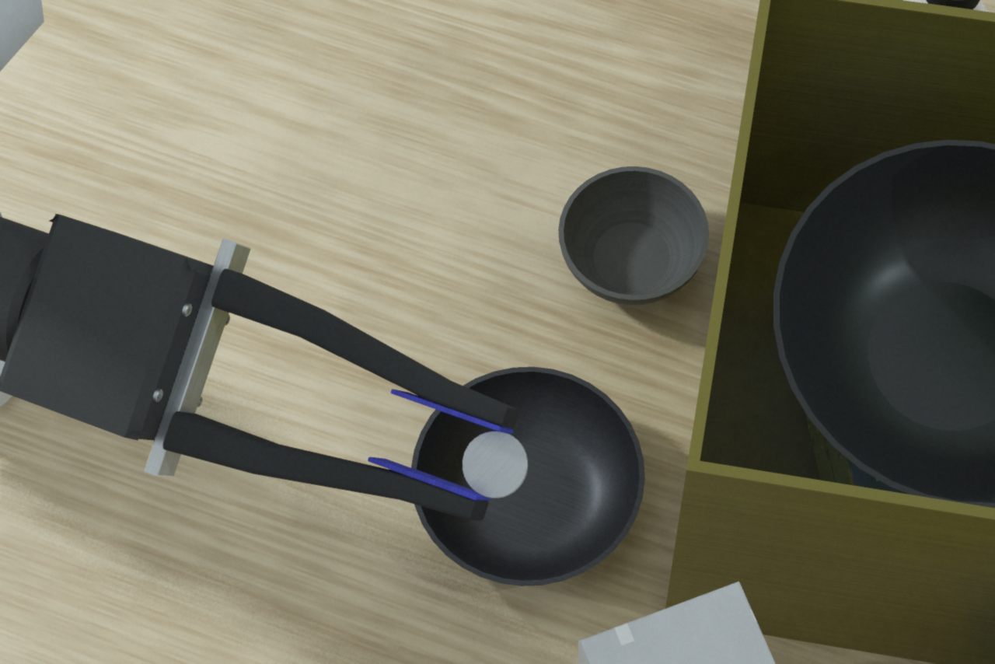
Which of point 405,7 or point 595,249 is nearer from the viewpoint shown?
point 595,249

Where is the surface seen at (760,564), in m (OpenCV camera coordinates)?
(0.127, 0.112, 1.015)

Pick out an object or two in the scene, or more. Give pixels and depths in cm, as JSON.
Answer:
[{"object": "coin", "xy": [494, 464], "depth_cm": 77.2}]

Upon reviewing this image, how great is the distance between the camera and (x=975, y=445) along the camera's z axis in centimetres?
103.8

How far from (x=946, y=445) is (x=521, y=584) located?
0.756ft

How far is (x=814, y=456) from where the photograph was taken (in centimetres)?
115.4

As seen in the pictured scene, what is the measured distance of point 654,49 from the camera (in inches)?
50.01

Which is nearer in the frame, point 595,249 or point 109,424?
point 109,424

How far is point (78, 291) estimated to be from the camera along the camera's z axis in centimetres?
79.4

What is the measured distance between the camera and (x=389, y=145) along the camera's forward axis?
1.247 metres

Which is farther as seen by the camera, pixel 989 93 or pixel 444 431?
pixel 444 431

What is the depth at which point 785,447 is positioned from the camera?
1.156m

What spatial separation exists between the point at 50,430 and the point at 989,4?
0.615 m

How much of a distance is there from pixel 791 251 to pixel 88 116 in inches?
18.38

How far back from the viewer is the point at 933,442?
103.9cm

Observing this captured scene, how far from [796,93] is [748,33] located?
0.584 feet

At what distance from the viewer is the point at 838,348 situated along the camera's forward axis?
3.451 ft

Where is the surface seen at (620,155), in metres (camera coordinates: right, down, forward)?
(0.073, -0.105, 1.240)
